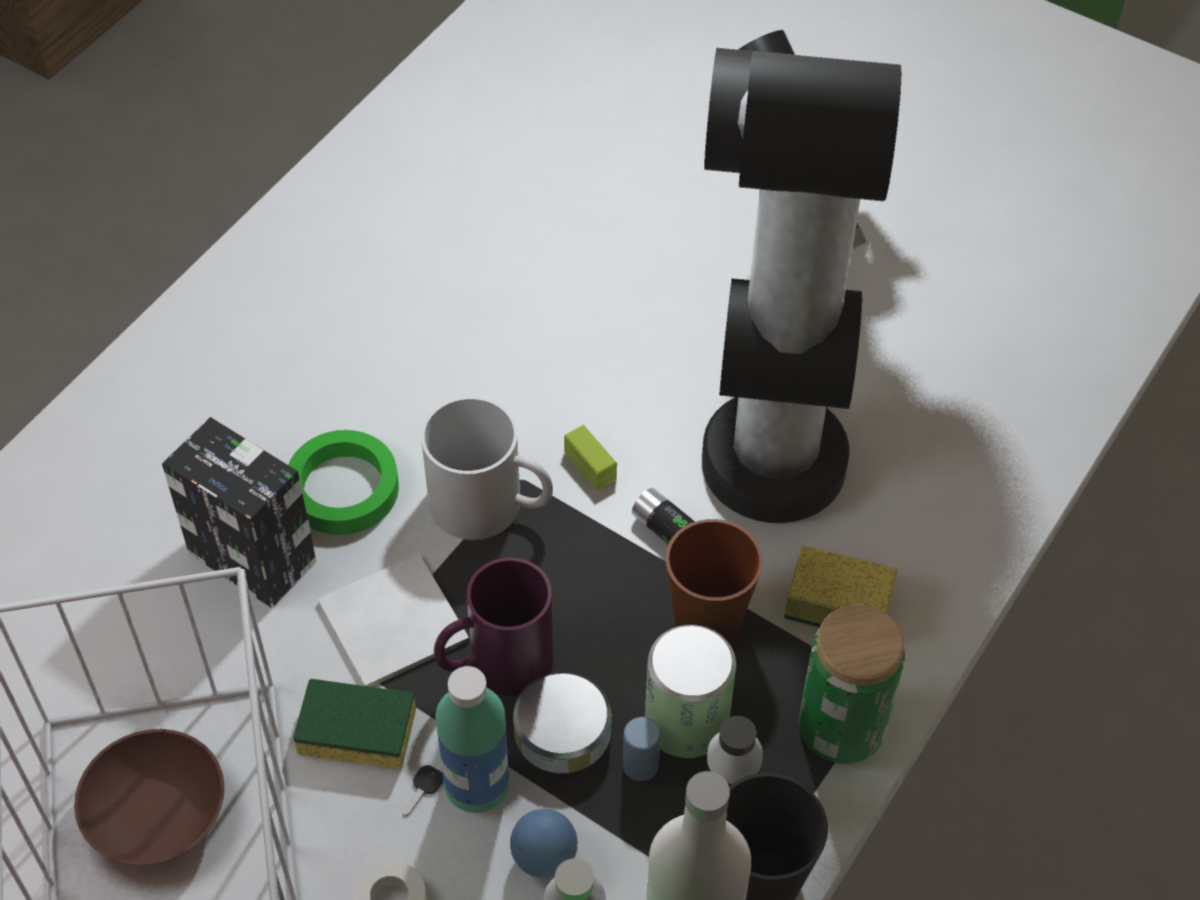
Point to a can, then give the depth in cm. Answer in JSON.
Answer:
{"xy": [689, 688], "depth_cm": 162.6}

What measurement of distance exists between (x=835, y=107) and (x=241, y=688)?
0.731 meters

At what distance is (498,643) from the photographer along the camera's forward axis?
1673mm

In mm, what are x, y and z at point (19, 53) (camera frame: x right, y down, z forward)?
(-959, -655, 3236)

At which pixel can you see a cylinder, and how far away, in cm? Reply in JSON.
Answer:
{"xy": [641, 749], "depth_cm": 164.9}

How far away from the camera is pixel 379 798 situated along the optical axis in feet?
5.533

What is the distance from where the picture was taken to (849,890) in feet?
7.932

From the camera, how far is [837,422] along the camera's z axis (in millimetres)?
1883

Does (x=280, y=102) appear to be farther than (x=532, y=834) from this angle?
Yes

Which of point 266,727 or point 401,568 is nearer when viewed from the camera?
point 266,727

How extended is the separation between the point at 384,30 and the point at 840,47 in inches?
50.44

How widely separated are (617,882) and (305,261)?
0.761m

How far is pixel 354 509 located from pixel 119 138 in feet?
5.077

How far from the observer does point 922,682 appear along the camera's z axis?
1.757 m

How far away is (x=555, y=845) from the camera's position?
1606 mm

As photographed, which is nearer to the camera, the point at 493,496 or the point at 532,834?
the point at 532,834

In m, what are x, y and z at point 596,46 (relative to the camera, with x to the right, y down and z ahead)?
(-0.004, -0.462, 2.240)

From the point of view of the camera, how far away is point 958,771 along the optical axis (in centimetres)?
251.4

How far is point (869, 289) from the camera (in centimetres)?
202.8
